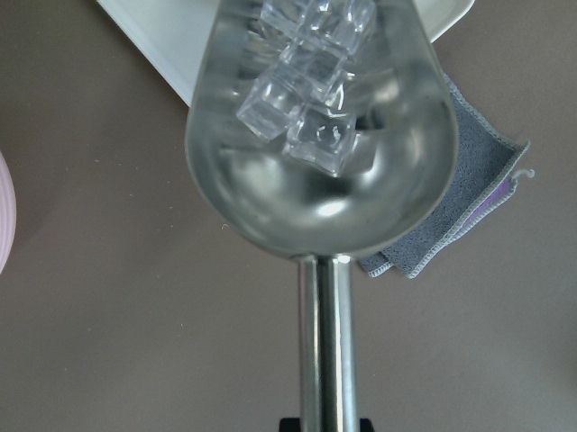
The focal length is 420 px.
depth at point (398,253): 0.314 meters
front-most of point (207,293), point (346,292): point (346,292)
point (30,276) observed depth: 0.317 meters
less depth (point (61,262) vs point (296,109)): point (296,109)
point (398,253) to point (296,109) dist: 0.200 meters
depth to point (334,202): 0.130 meters
